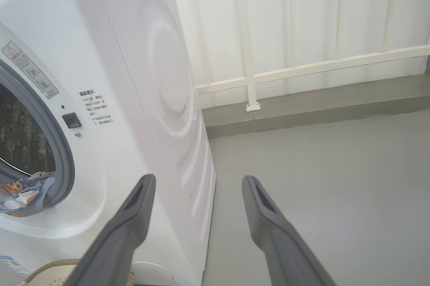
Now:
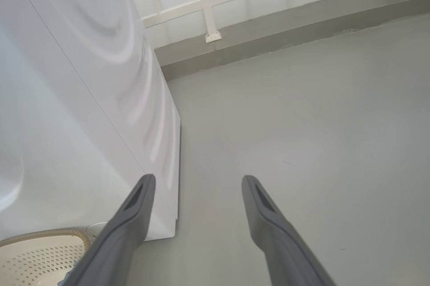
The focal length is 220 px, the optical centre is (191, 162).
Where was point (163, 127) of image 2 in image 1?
[203, 185]
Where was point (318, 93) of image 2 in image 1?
[347, 171]
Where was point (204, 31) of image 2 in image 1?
[245, 100]
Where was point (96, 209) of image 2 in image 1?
[143, 249]
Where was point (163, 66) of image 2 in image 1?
[208, 127]
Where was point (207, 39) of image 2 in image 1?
[247, 109]
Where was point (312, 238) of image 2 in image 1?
out of view
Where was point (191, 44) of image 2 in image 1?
[233, 111]
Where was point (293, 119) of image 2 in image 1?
[321, 192]
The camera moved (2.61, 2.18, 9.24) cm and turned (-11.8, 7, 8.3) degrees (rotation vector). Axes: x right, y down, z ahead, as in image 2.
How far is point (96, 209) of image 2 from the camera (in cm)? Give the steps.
In image 1: (143, 249)
Lens distortion: small
Corrected for the turn = (143, 249) rotated by (11.8, -7, -8.3) degrees = (127, 209)
Parallax in x = 127 - 96 = 31 px
Pixels from centre = 127 - 191 = -64 px
Depth = (focal length · move right - pixels from centre · move ahead) / parallax = (220 · 2.61 - (-64) · 9.24) / 31 = (574.2 - (-591.36)) / 31 = 1165.56 / 31 = 37.6 cm
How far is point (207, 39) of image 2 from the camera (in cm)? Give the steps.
In image 1: (247, 109)
Lens distortion: small
Corrected for the turn = (247, 109) rotated by (11.8, -7, -8.3) degrees = (210, 53)
Parallax in y = 53 - 39 = 14 px
Pixels from centre = 53 - 162 = -109 px
Depth = (focal length · move down - pixels from centre · move ahead) / parallax = (220 · 2.18 - (-109) · 9.24) / 14 = (479.6 - (-1007.16)) / 14 = 1486.76 / 14 = 106.2 cm
